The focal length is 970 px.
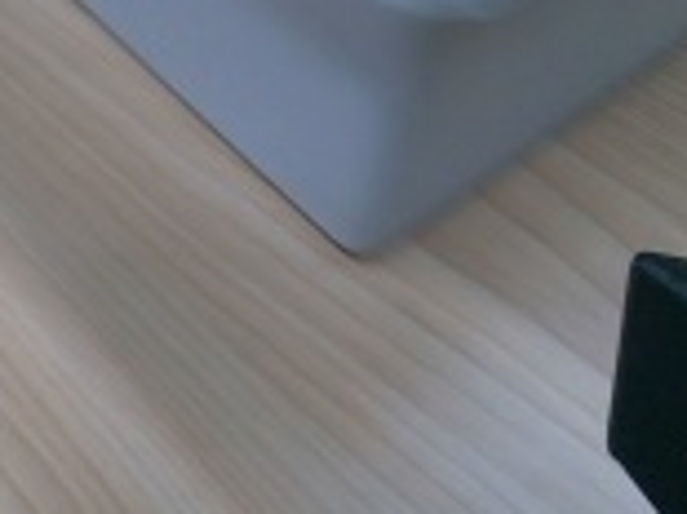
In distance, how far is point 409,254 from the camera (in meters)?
0.20

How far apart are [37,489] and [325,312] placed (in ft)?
0.20

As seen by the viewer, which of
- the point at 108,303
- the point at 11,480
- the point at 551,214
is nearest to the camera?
the point at 11,480

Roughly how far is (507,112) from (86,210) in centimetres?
8.5

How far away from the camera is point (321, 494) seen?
0.17 metres

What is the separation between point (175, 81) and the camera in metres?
0.20

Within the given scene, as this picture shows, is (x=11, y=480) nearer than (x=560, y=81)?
Yes

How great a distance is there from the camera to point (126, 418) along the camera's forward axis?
169mm

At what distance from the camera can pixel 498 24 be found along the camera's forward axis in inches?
6.04

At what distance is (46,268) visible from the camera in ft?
0.60

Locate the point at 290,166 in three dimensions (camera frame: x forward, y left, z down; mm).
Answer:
(186, 11, -18)

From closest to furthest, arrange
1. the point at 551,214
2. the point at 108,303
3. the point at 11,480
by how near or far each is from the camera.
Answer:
the point at 11,480
the point at 108,303
the point at 551,214

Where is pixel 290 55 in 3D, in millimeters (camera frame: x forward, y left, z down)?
(160, 9, -34)

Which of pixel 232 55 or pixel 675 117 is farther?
pixel 675 117

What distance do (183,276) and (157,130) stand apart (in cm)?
3.8

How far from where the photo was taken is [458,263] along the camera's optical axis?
0.645ft

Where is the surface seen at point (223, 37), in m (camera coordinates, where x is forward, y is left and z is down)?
(0.174, 0.022, -0.040)

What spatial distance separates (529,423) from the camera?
0.587 feet

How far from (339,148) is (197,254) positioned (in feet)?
0.13

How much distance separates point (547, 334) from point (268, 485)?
62 millimetres

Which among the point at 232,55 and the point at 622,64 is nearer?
the point at 232,55

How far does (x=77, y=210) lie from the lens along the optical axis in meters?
0.19
